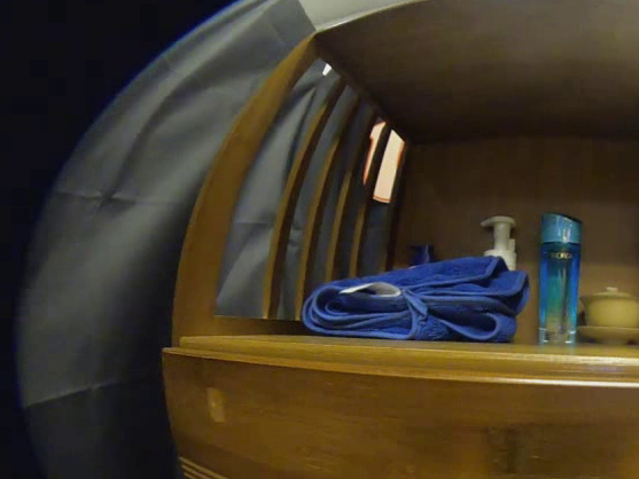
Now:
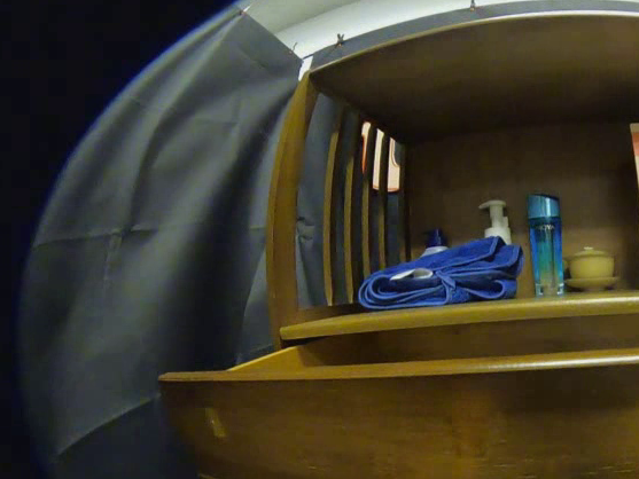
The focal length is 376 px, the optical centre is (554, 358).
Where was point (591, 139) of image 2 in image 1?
[629, 158]
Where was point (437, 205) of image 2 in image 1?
[433, 218]
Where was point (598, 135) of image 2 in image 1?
[638, 155]
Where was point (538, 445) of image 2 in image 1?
moved
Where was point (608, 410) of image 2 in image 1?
moved
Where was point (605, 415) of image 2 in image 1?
moved
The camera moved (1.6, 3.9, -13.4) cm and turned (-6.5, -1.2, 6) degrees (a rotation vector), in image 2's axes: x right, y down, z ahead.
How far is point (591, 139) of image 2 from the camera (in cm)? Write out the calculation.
In image 1: (629, 158)
Lens distortion: too large to triangulate
Depth ≈ 60.2 cm
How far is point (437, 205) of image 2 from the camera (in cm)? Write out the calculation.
In image 1: (433, 218)
Lens distortion: too large to triangulate
Depth ≈ 64.8 cm
